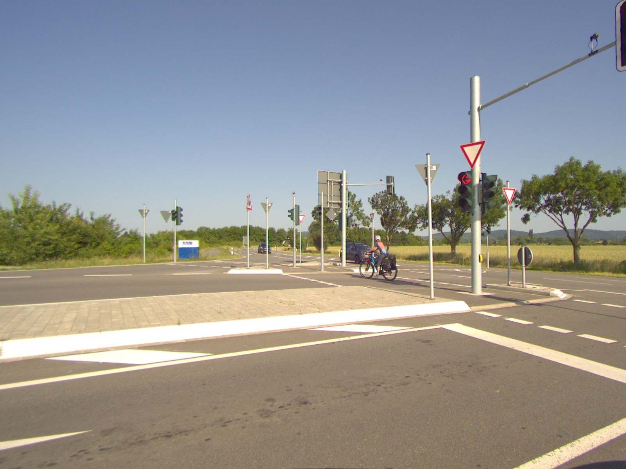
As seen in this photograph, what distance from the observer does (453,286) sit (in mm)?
11760

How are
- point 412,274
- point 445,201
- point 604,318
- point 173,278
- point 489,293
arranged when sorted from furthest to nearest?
1. point 445,201
2. point 412,274
3. point 173,278
4. point 489,293
5. point 604,318

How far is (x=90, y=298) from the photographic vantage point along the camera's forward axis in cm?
789

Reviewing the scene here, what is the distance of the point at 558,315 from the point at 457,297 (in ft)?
6.49

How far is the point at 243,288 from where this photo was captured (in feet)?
32.9

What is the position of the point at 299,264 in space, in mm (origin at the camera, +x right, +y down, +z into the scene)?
(-710, 1634, 21611)

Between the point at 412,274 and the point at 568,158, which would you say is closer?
the point at 412,274

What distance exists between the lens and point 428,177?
878 cm

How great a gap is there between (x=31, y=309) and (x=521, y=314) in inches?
345

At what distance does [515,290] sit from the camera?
35.5 feet

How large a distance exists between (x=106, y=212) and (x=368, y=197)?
3450 centimetres

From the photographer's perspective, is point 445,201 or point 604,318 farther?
point 445,201

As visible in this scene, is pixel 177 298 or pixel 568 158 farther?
pixel 568 158

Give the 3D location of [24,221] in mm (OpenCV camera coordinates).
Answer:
(-19937, -842, 27829)

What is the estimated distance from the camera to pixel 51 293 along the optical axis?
9.40 meters

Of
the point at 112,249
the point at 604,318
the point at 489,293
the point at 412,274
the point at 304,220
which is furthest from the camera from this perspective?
the point at 112,249

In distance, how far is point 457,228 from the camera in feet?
146

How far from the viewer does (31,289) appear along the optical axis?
32.3 feet

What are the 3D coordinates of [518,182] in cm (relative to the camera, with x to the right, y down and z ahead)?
(1881, -459, 3423)

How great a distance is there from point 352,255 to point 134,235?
2474 centimetres

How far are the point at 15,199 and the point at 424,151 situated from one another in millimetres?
30003

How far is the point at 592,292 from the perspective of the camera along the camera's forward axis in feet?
35.6

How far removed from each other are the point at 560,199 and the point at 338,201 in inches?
979
